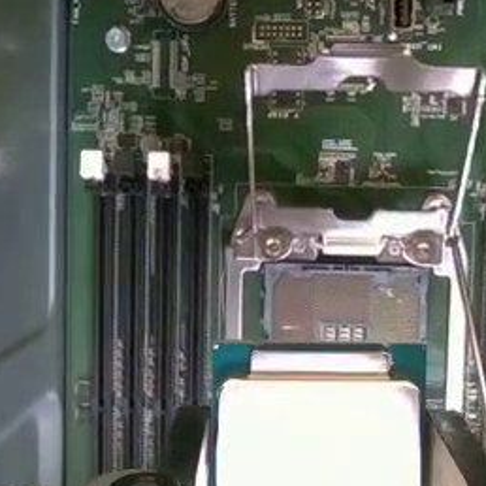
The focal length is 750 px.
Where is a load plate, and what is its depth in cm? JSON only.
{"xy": [366, 76], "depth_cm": 21.9}
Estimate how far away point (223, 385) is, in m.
0.154
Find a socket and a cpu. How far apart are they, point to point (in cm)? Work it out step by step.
Socket: at (336, 307), depth ~ 23.5 cm
Cpu: at (317, 473), depth ~ 15.1 cm
Gap in the image plane ~ 2.5 cm
Depth gap = 23.5 - 15.1 = 8.4 cm
Distance = sqrt(gap in the image plane**2 + depth gap**2) = sqrt(2.5**2 + 8.4**2) = 8.8 cm
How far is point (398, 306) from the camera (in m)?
0.234
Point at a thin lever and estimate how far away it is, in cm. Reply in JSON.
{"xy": [477, 356], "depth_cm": 23.6}
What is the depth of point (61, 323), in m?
0.243
